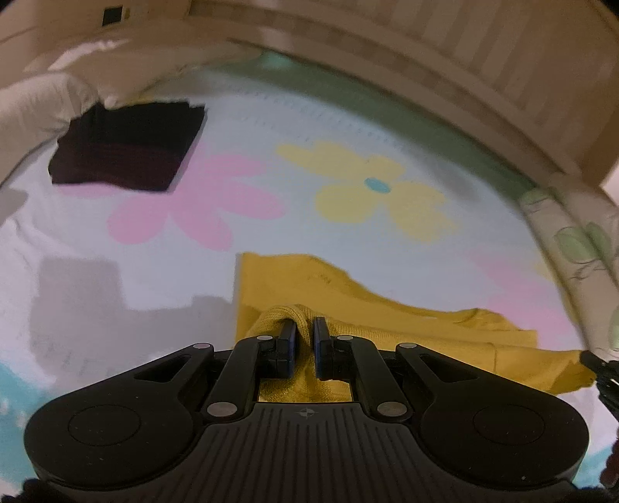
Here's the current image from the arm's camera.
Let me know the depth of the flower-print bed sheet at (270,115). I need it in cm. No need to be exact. 49 centimetres
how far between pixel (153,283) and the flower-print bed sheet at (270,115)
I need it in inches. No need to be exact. 16 inches
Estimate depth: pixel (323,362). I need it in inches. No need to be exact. 4 inches
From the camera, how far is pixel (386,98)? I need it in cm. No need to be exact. 79 centimetres
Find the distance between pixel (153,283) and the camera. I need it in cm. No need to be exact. 22 centimetres
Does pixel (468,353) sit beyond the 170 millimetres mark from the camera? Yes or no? yes
